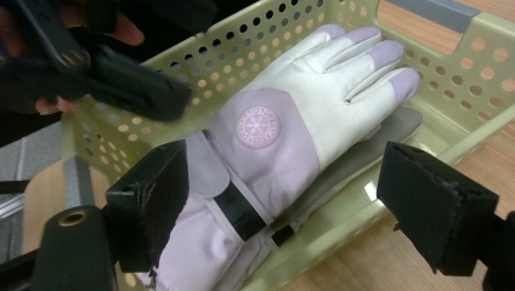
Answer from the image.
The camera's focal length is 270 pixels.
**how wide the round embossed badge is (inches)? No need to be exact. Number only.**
1

